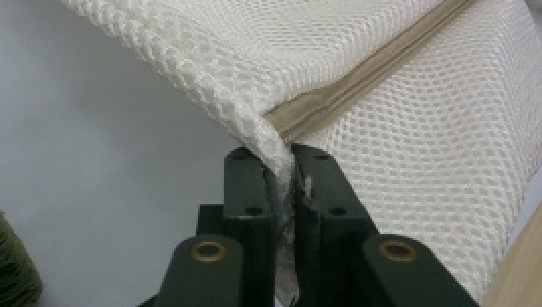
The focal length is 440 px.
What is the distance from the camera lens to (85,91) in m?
0.194

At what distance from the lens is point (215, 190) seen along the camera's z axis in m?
0.188

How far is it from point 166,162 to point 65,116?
0.048m

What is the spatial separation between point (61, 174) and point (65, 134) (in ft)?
0.063

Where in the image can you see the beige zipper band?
(379,61)

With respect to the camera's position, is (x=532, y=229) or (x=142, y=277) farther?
(x=532, y=229)

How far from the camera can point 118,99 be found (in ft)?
0.645

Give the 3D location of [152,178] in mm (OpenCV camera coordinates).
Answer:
(-50, 11, 182)

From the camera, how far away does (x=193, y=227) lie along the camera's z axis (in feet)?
0.578

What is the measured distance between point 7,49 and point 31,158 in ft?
0.198

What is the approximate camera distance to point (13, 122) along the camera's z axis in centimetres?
17.5

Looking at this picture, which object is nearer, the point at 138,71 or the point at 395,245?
the point at 395,245

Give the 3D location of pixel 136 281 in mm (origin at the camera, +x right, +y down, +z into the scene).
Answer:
(-50, 47, 158)

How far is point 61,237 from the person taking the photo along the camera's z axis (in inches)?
6.22

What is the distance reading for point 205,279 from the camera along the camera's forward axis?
61mm

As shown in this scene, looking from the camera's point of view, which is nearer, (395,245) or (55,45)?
(395,245)

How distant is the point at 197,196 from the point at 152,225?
22 mm

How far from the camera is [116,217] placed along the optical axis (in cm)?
16.8
